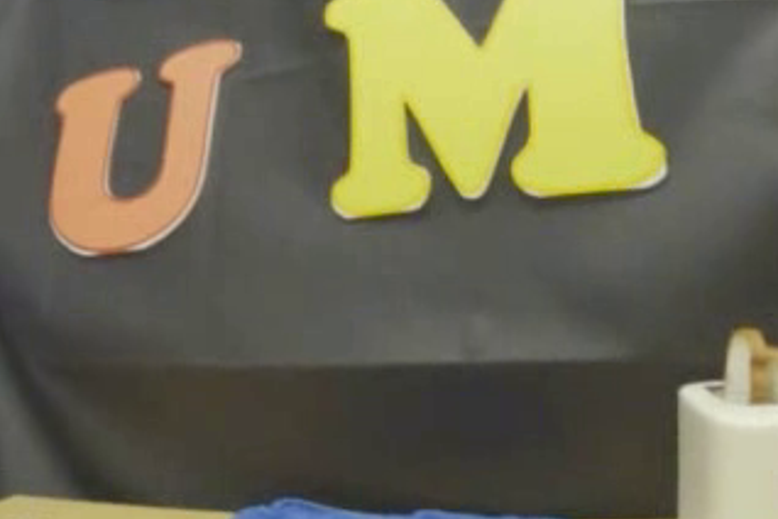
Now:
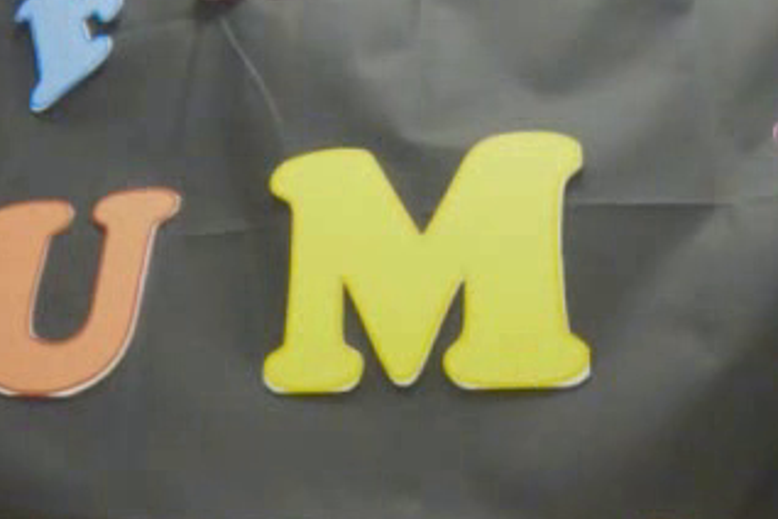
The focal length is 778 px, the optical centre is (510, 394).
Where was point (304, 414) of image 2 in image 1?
[375, 239]
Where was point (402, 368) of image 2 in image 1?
[470, 181]
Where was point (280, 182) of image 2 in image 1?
[333, 15]
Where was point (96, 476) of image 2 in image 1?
[176, 322]
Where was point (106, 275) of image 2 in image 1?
[175, 128]
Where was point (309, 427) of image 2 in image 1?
[380, 251]
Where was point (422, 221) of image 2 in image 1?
[479, 34]
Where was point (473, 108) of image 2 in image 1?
out of view
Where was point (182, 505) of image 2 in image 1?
[259, 345]
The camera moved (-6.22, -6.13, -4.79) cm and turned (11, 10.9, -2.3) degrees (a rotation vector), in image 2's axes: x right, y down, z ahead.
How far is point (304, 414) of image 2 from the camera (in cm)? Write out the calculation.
Match in image 1: (375, 239)
Lens distortion: too large to triangulate
Estimated depth ~ 81.3 cm
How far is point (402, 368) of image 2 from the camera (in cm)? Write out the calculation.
Match in image 1: (470, 181)
Lens distortion: too large to triangulate
Estimated depth ~ 81.1 cm
